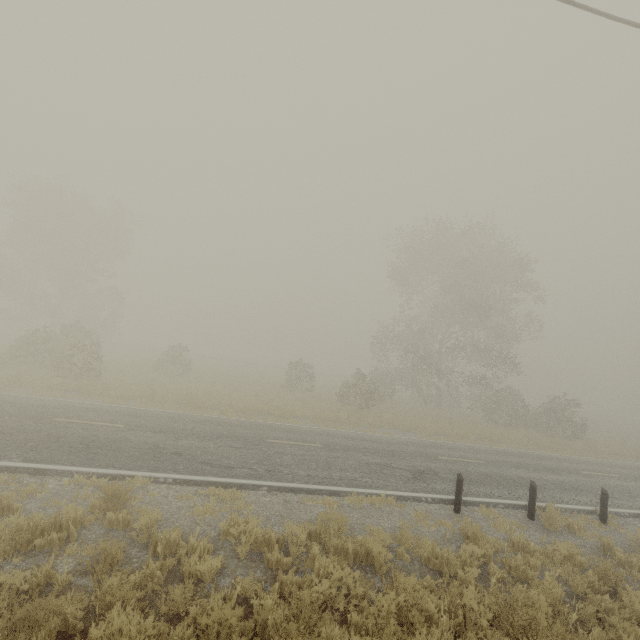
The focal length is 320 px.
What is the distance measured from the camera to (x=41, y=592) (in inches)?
182

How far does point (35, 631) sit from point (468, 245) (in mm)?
32611

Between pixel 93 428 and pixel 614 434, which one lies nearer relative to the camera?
pixel 93 428

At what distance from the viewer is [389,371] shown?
3109 centimetres

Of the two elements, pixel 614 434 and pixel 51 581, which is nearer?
pixel 51 581

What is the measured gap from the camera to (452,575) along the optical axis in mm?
6203

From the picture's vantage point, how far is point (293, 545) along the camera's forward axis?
239 inches

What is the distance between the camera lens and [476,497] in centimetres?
1017

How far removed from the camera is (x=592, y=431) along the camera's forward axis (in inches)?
1318

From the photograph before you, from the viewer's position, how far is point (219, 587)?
5.19m

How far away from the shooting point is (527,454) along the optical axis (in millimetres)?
17422

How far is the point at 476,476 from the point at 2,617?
1291cm

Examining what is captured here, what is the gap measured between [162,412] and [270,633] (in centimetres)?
1227

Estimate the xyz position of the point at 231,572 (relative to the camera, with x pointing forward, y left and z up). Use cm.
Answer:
(552, 153, -435)

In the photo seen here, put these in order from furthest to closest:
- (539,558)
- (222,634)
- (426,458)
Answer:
(426,458), (539,558), (222,634)

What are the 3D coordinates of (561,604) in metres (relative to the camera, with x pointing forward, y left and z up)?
(6.11, -4.61, -5.43)

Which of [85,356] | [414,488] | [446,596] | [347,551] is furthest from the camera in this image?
[85,356]

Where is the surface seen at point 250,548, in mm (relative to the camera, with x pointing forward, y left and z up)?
(6199, 1346, -4427)

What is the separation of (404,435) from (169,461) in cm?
1341

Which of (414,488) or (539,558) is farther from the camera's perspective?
(414,488)

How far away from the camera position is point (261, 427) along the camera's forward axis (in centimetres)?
1446
